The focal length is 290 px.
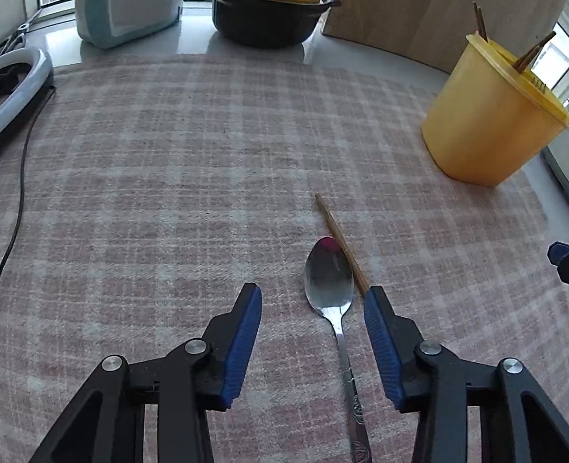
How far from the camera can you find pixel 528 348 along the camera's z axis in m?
0.189

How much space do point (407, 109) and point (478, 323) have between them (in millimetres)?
269

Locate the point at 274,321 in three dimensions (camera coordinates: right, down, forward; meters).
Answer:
(-0.007, 0.054, 0.168)

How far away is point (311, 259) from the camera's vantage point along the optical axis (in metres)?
0.186

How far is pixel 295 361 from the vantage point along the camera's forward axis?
0.521 feet

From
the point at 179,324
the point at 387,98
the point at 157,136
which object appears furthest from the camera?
the point at 387,98

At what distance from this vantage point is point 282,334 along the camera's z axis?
0.165 m

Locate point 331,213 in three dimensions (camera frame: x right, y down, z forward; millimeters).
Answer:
(36, -14, 216)

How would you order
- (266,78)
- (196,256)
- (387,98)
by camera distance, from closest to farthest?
(196,256) → (266,78) → (387,98)

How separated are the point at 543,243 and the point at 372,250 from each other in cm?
28.4

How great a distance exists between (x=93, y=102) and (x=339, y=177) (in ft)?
0.829

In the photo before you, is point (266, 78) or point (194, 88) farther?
point (266, 78)

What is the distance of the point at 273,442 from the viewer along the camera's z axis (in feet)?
0.431

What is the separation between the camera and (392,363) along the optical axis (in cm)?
7.4

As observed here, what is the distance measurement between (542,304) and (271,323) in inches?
11.80

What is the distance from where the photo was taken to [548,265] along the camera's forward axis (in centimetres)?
25.1

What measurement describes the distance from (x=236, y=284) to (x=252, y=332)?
3.01 inches

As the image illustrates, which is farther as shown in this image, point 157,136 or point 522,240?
point 522,240

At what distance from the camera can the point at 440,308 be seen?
195 millimetres

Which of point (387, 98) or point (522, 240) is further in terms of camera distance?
point (387, 98)

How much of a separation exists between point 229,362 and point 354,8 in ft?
1.664

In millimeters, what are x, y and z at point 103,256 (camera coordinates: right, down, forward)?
(-119, 17, 161)

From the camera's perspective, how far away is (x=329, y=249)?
7.57 inches
